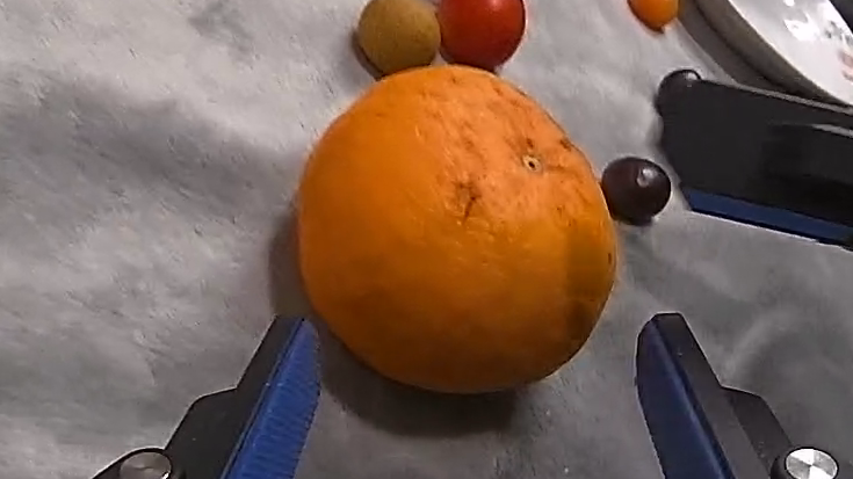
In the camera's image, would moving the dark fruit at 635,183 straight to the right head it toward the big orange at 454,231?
no
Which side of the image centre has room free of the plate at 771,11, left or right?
left
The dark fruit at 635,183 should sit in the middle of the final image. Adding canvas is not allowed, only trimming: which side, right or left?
left
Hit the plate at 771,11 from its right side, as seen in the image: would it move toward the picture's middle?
yes
